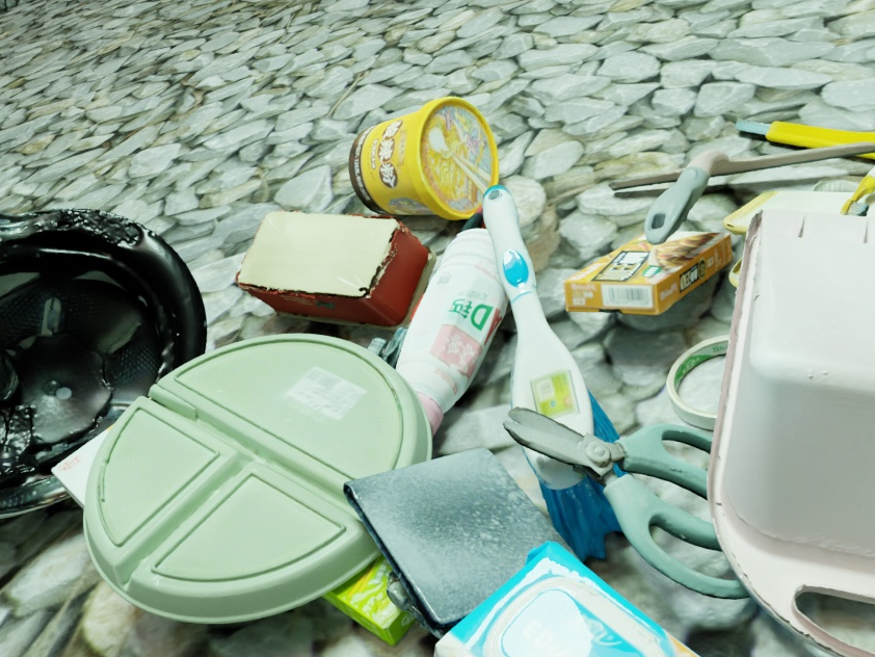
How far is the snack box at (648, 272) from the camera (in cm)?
72.9
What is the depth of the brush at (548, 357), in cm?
66.3
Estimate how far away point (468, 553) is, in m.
0.54
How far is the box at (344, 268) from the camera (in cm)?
85.2
